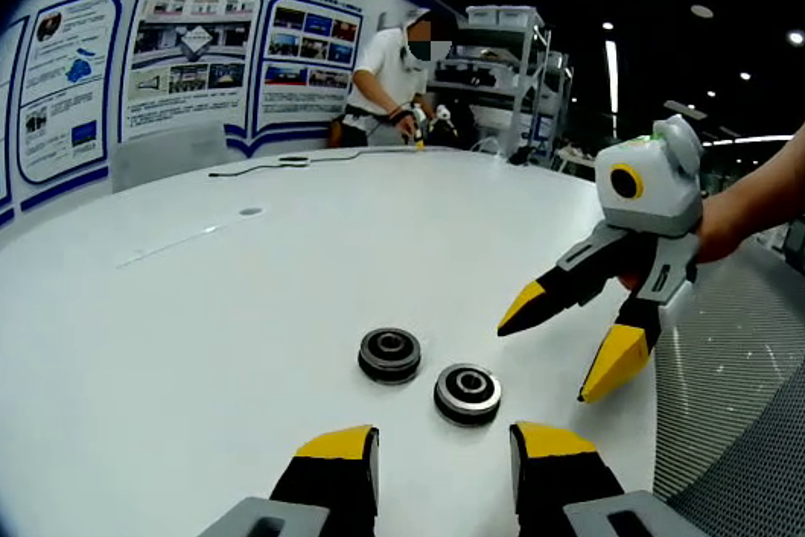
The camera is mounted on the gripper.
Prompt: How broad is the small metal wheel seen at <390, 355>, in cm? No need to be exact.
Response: 4 cm

